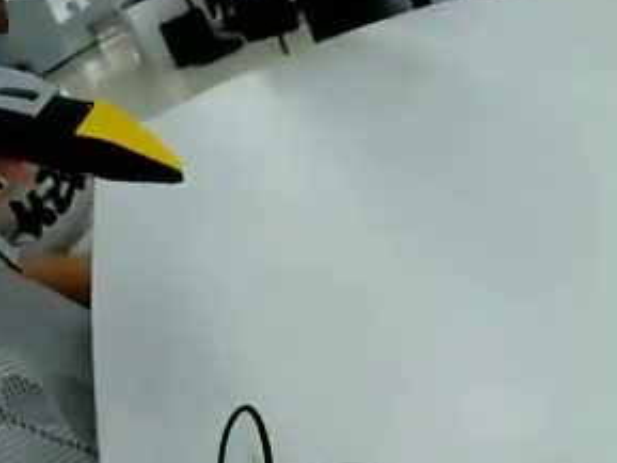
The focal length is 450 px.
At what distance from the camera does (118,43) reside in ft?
13.068

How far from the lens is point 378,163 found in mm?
285

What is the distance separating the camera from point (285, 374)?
184mm

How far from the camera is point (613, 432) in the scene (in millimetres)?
122

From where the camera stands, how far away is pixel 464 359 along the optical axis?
6.52 inches

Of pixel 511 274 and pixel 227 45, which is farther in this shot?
pixel 227 45

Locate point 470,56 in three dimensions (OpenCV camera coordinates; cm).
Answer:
(15.6, -16.6, 38.6)

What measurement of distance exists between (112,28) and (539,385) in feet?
16.713

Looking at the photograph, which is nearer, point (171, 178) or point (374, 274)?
point (171, 178)

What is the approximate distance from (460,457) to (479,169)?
0.558 feet

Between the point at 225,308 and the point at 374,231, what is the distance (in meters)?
0.087

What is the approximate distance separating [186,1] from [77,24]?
189.1 centimetres

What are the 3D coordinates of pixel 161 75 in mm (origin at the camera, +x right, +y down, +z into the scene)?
(-1143, -1249, 3289)

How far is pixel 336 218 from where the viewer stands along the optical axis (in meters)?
0.253

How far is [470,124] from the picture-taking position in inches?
11.55

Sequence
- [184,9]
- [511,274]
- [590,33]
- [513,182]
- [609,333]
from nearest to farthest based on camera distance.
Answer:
[609,333] → [511,274] → [513,182] → [590,33] → [184,9]

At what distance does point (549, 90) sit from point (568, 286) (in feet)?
0.656

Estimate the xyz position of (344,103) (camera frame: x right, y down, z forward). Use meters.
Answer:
(0.031, -0.107, 0.367)

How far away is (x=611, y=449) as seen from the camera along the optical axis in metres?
0.118

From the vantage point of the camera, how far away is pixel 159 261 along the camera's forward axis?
0.269 m

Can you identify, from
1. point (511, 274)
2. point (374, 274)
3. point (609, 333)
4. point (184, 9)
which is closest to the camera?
point (609, 333)

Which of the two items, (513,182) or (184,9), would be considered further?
(184,9)

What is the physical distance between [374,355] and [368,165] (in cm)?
14.3
